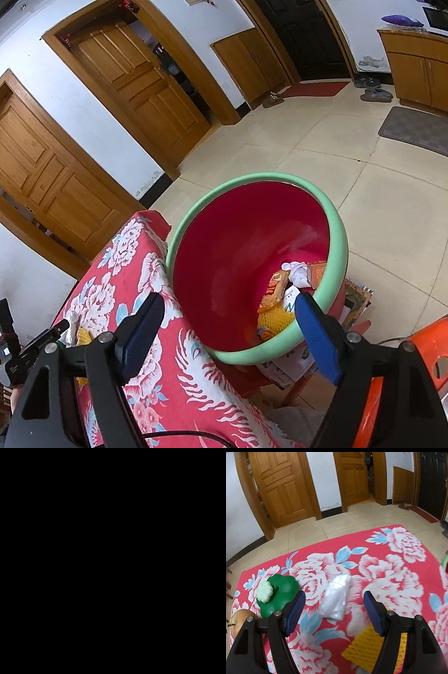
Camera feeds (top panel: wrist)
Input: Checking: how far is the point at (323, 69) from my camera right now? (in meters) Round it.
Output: 1.73 meters.
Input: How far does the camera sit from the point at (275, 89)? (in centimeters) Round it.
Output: 213 centimeters.
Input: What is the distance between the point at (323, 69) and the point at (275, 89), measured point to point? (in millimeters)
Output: 653 millimeters.
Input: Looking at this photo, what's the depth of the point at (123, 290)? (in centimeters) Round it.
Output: 30 centimeters.
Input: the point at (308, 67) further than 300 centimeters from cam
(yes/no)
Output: No.
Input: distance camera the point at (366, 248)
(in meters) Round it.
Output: 0.64 meters.
